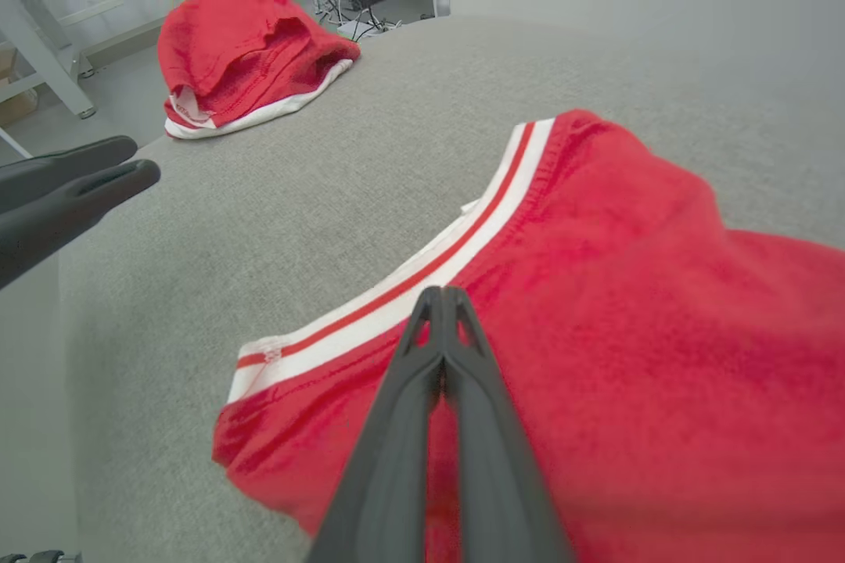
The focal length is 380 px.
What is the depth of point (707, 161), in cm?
19.7
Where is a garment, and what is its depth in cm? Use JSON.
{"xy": [249, 57], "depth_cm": 30.8}
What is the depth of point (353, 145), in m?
0.26
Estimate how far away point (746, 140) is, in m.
0.21
